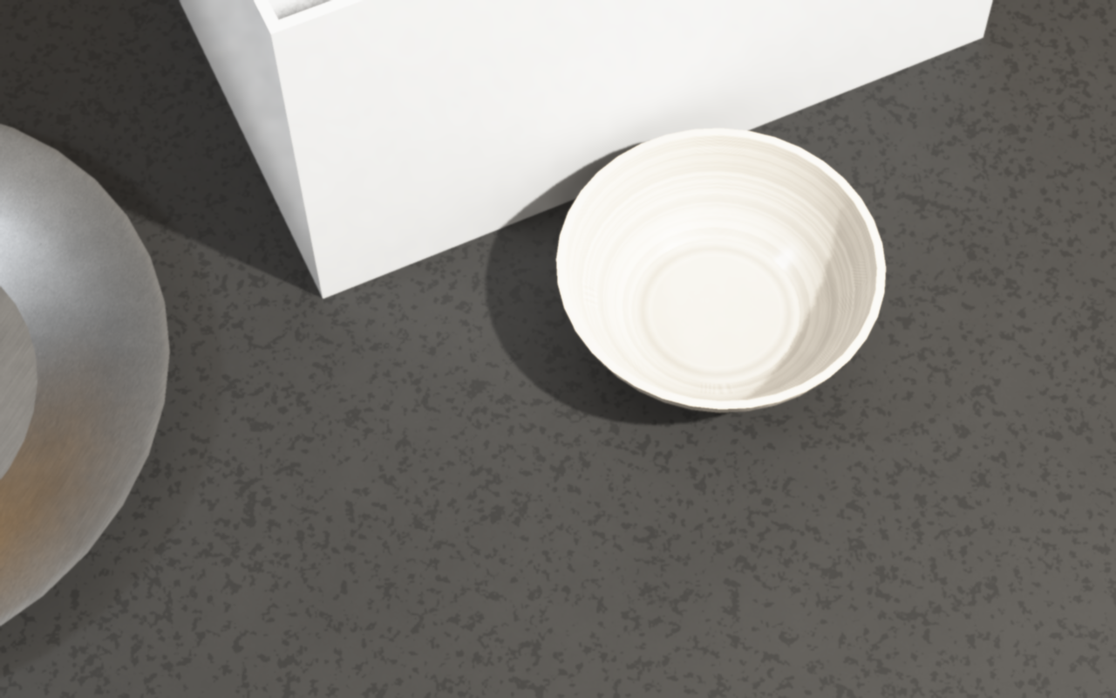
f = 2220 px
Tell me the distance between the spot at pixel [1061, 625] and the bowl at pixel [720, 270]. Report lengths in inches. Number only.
7.5
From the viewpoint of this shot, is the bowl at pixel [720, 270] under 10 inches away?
No.
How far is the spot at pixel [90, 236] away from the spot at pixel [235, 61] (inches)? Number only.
3.7
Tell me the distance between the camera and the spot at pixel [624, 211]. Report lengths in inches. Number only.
34.3
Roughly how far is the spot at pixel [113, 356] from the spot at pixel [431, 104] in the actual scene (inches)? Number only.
6.3
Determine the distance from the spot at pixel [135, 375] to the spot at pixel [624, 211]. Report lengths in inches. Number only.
7.8
